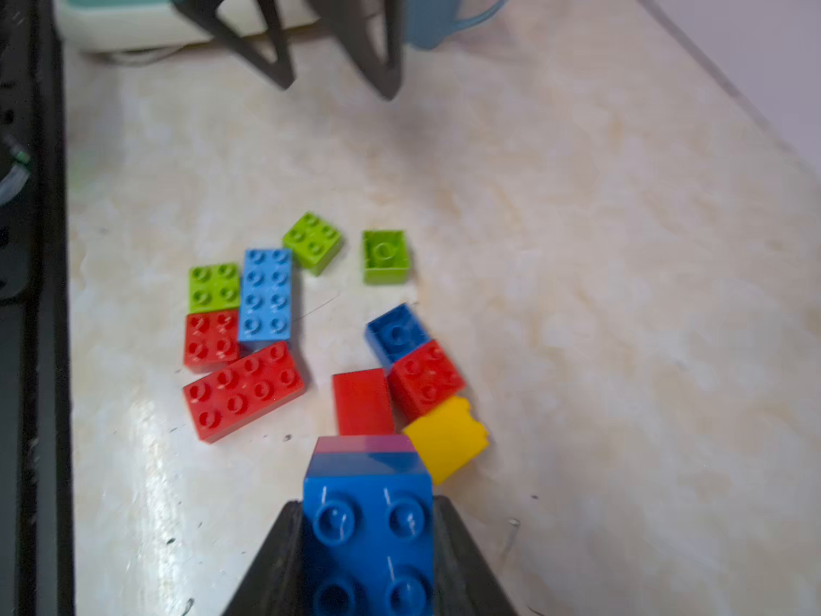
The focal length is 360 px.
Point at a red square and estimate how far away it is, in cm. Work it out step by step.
Position in the image: (362, 394)
Edge pixels: (335, 408), (390, 400)
Apparent span = √((390 − 335)² + (408 − 400)²) = 56 px
Actual span ≈ 3.1 cm
Depth = focal length × actual span / apparent span = 360 × 3.1 / 56 = 19.9 cm
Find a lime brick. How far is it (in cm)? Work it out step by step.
Position in the image: (315, 240)
Edge pixels: (293, 226), (332, 258)
Apparent span = √((332 − 293)² + (258 − 226)²) = 50 px
Actual span ≈ 3.4 cm
Depth = focal length × actual span / apparent span = 360 × 3.4 / 50 = 24.5 cm
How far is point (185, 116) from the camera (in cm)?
31.5
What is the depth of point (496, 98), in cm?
37.1
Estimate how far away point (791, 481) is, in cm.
25.2
